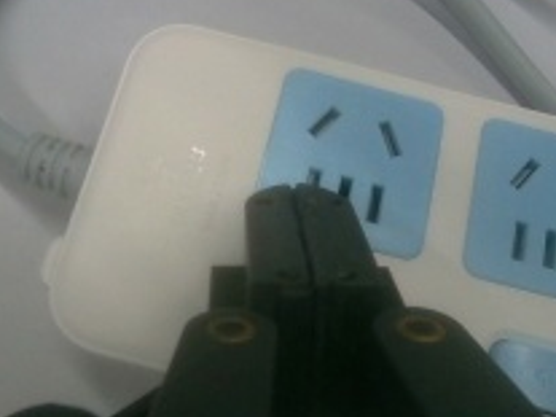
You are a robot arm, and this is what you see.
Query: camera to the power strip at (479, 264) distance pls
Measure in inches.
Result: Seen from the camera, the power strip at (479, 264) lies at a depth of 4.6 inches.
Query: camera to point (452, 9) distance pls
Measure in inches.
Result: Seen from the camera, point (452, 9) lies at a depth of 6.5 inches.
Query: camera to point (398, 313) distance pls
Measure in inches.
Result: Seen from the camera, point (398, 313) lies at a depth of 3.0 inches.
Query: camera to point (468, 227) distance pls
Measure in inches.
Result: Seen from the camera, point (468, 227) lies at a depth of 4.7 inches.
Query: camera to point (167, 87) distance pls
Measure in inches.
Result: Seen from the camera, point (167, 87) lies at a depth of 4.7 inches.
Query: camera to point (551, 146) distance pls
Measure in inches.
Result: Seen from the camera, point (551, 146) lies at a depth of 4.9 inches.
